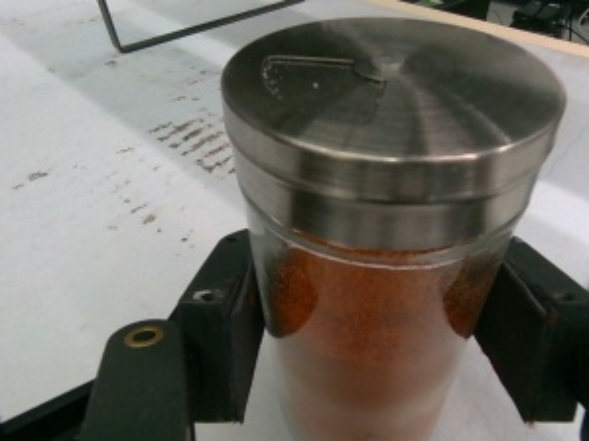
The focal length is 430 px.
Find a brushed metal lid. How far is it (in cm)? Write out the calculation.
Pixel: (394, 113)
Opposite edges: (229, 133), (554, 133)
Size in pixels = 554 - 229 = 325 px
Actual size ~ 3.5 cm
Distance = focal length * actual size / size in pixels = 430 * 3.5 / 325 = 4.6 cm
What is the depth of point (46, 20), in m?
0.390
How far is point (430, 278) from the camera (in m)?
0.052
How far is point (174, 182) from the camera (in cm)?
20.8
